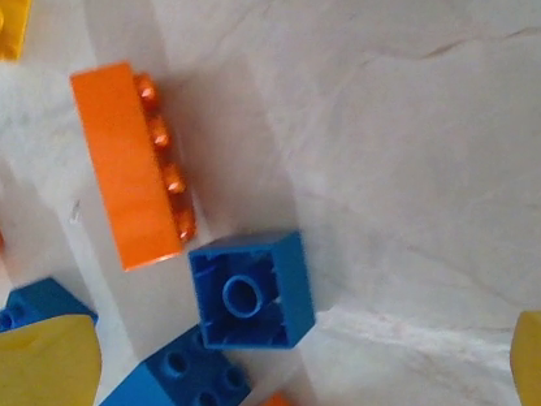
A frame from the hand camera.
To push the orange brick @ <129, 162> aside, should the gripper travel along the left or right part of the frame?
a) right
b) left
b) left
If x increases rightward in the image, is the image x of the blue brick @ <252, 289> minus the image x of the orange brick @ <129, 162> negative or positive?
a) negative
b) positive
b) positive
